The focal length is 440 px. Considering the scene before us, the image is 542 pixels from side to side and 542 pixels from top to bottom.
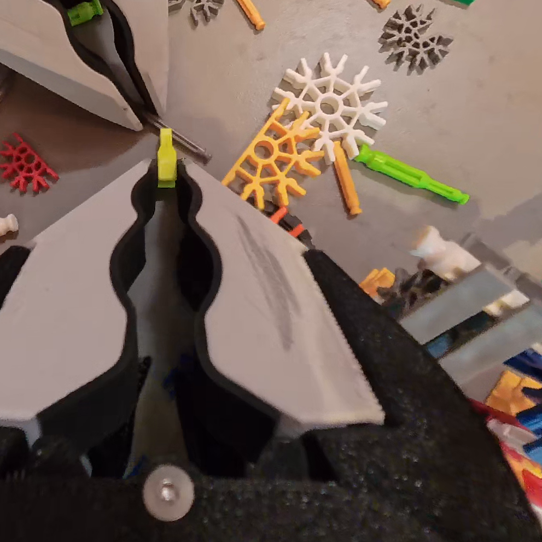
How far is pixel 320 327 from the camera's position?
0.084 metres

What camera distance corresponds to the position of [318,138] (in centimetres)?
15.0

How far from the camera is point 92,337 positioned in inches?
2.86

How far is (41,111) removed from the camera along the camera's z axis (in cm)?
14.0

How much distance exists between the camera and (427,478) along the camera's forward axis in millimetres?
67

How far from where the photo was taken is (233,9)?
0.497 ft

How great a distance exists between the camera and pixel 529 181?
0.168 m

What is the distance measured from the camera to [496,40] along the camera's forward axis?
16.7 cm

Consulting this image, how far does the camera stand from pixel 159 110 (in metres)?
0.140
